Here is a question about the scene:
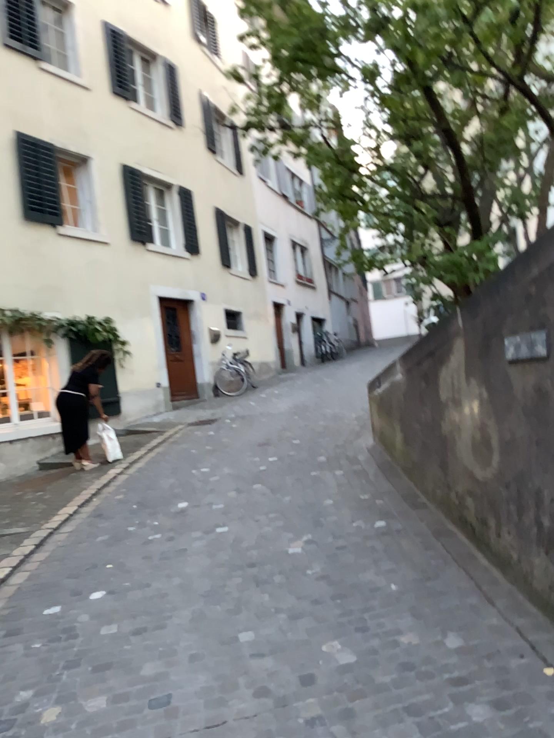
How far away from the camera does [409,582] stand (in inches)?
130

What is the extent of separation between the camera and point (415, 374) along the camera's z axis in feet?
15.7

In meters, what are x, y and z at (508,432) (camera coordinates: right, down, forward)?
(1.17, 0.36, 3.08)

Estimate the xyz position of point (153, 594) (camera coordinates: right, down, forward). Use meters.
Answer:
(-0.74, 1.41, 3.69)

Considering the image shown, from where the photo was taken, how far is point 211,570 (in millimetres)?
3900

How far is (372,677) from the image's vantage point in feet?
8.21

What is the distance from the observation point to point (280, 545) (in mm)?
4156

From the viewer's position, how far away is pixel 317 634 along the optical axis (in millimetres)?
2938

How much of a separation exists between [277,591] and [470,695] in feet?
4.51

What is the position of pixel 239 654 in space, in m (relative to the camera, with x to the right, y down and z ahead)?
(-0.17, 1.37, 2.85)

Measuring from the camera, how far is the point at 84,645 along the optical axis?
3.17m

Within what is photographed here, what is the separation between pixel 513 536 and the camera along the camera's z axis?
3068mm

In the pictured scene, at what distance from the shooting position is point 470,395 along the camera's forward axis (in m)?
3.61

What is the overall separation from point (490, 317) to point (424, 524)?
5.30ft

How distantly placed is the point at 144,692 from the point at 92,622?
902 millimetres
